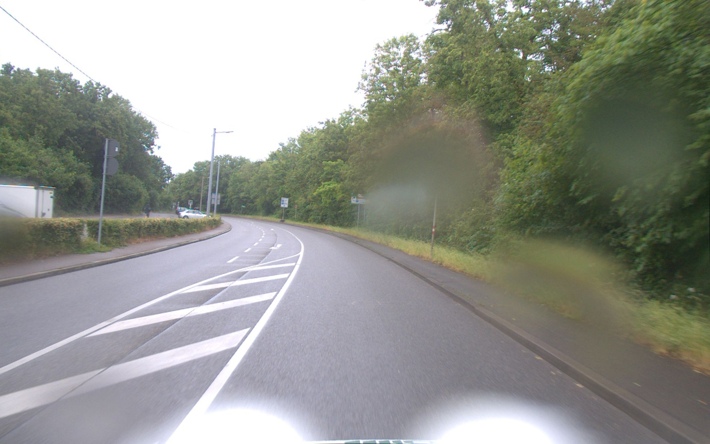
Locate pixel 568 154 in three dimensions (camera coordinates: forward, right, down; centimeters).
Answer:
(1357, 472, -139)

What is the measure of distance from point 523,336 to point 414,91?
129ft

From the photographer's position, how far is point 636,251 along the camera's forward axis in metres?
12.2

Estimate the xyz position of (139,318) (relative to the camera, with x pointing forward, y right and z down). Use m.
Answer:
(8.78, -3.26, 1.41)

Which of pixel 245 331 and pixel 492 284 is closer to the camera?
pixel 245 331

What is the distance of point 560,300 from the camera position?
32.4 feet

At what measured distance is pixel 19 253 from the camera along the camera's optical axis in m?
15.2

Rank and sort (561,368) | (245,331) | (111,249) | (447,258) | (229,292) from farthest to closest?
(111,249) > (447,258) > (229,292) > (245,331) > (561,368)

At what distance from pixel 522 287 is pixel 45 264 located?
11.7 metres

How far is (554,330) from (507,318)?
103 cm

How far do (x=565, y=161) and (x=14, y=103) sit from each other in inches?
2825

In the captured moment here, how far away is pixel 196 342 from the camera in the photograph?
7.35 m

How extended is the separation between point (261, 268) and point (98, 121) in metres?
68.6

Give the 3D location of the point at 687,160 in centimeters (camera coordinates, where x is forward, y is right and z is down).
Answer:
(897, 490, -83)

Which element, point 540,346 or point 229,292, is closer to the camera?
point 540,346

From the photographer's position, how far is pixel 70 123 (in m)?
67.7

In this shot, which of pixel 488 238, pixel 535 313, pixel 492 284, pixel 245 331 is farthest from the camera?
pixel 488 238

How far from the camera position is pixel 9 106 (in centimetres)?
6303

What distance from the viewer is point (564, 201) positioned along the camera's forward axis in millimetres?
14800

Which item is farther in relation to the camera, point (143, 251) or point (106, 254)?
point (143, 251)

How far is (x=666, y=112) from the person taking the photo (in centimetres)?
965

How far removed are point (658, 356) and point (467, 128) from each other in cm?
2148

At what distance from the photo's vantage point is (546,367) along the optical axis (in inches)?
249
